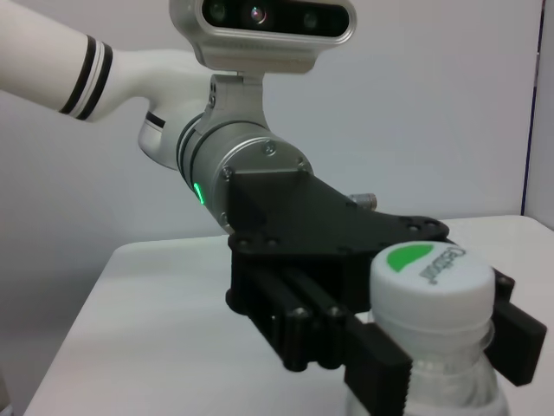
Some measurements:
How far is point x=459, y=148 from where the picture was taken?
approximately 74.5 centimeters
How far is point x=71, y=333 from where the picture was taken?
approximately 53.9 centimeters
How far is point x=162, y=168 from where the picture was taken?
approximately 72.1 centimeters
How far is point x=273, y=388 from where the picture was taken?
approximately 44.1 centimeters
How far is point x=375, y=188 from where the picture was taken?
approximately 75.8 centimeters
How far is point x=479, y=96 from where the picture was taken?
approximately 72.0 centimeters
